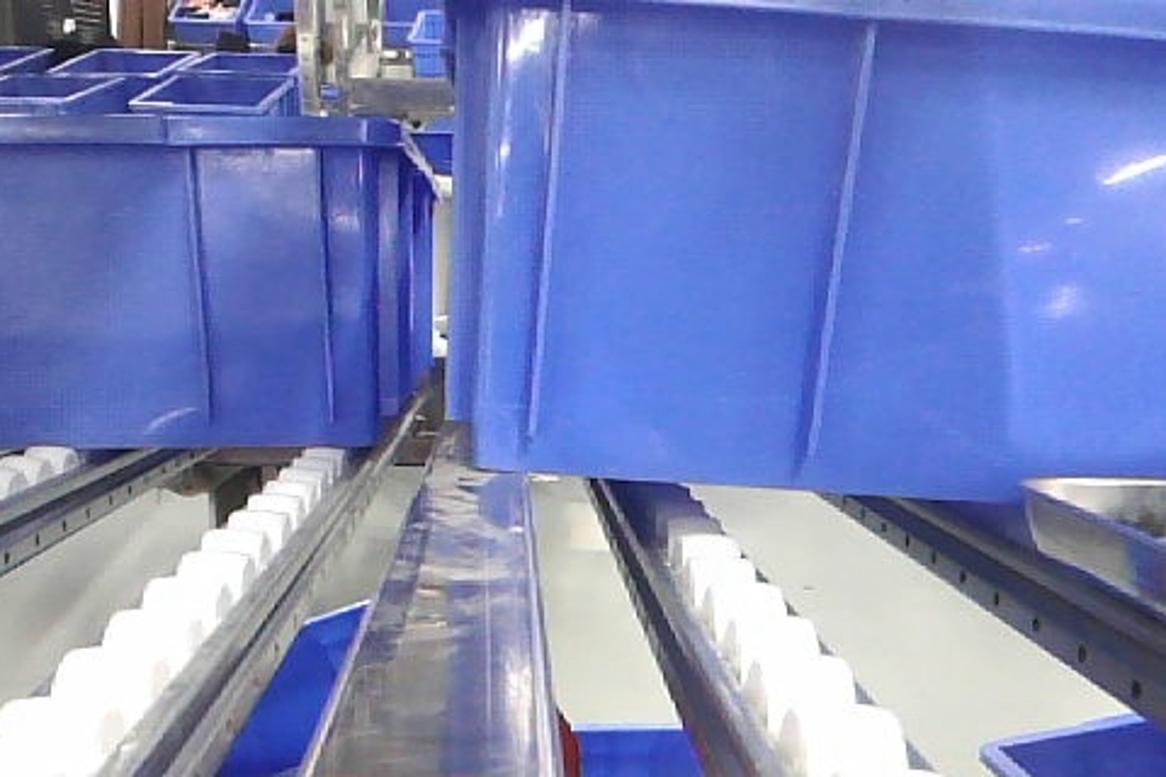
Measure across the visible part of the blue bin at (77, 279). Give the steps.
Actual size ≈ 16.5 cm
Opposite edges: (77, 117), (77, 443)
Size in pixels = 443 − 117 = 326 px
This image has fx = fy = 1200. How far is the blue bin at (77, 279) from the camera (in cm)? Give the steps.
Distance = focal length × actual size ÷ size in pixels = 1200 × 16.5 ÷ 326 = 60.7 cm
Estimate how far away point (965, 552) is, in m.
0.515
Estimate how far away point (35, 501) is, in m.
0.581
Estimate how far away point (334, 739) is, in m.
0.259
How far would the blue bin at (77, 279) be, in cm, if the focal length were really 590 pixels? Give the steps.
Distance = focal length × actual size ÷ size in pixels = 590 × 16.5 ÷ 326 = 29.9 cm
